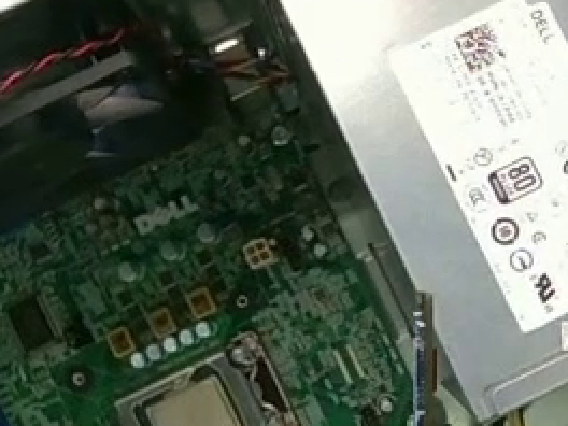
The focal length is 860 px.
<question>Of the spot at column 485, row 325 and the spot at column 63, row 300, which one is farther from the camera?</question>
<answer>spot at column 63, row 300</answer>
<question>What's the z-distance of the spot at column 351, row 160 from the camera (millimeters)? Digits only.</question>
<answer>221</answer>
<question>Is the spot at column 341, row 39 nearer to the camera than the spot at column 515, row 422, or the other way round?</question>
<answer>spot at column 341, row 39</answer>
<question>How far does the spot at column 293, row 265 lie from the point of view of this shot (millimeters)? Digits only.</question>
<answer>352</answer>
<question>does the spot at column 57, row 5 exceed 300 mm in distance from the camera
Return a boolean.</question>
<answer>false</answer>
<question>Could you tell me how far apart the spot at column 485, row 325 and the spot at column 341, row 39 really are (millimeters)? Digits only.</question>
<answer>80</answer>
